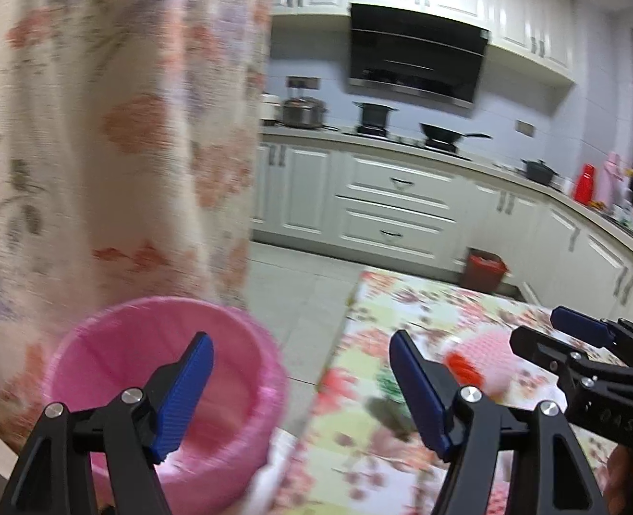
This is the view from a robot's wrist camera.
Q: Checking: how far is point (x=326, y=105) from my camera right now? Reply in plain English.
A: The camera sees point (x=326, y=105) at a depth of 200.0 cm.
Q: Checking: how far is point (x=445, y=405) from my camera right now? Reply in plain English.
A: The camera sees point (x=445, y=405) at a depth of 7.5 cm.
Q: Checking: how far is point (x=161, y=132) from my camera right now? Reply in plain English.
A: The camera sees point (x=161, y=132) at a depth of 26.5 cm.
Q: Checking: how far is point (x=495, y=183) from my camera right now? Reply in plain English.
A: The camera sees point (x=495, y=183) at a depth of 146.0 cm.
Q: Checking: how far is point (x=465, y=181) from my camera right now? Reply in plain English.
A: The camera sees point (x=465, y=181) at a depth of 151.0 cm.
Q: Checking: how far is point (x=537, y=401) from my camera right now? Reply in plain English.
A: The camera sees point (x=537, y=401) at a depth of 29.9 cm.
